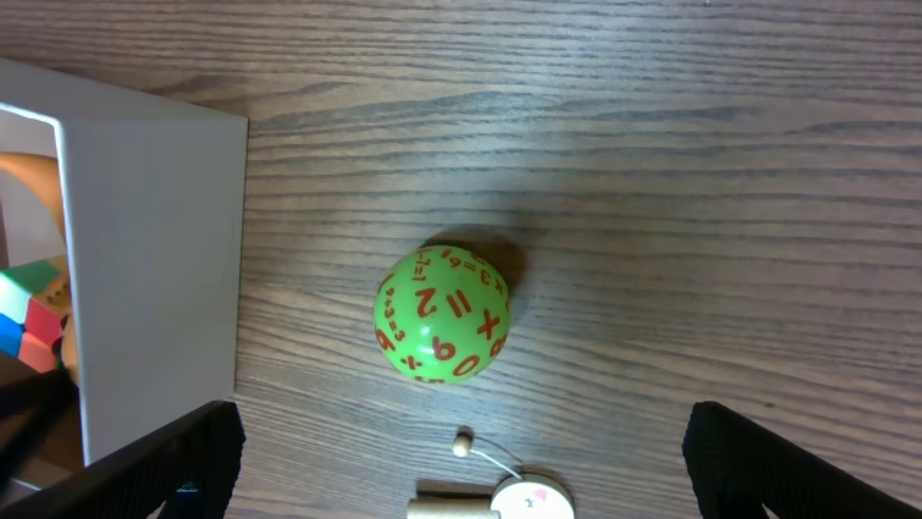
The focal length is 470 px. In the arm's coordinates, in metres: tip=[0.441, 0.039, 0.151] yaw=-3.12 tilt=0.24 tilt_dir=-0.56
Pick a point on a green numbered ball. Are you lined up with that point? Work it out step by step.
Green numbered ball: at (442, 290)
Spot straight below the gripper: (519, 237)
Gap right in the image ≈ -0.027 m
Gap up in the image ≈ -0.010 m
Image right, in the arm's axes = (cos(yaw), sin(yaw)) = (cos(-3.12), sin(-3.12)) = (-1.000, -0.022)
Image up, in the arm's axes = (-sin(yaw), cos(yaw)) = (0.022, -1.000)
Move = gap right × image right + gap up × image up = -0.027 × (-1.000, -0.022) + (-0.010) × (0.022, -1.000) = (0.027, 0.011) m
Goal = tip + move = (0.441, 0.039) + (0.027, 0.011) = (0.468, 0.050) m
Length of the move = √(0.027² + 0.011²) = 0.029 m
Lined up (within 0.02 m)? 0.029 ≥ 0.02, so no
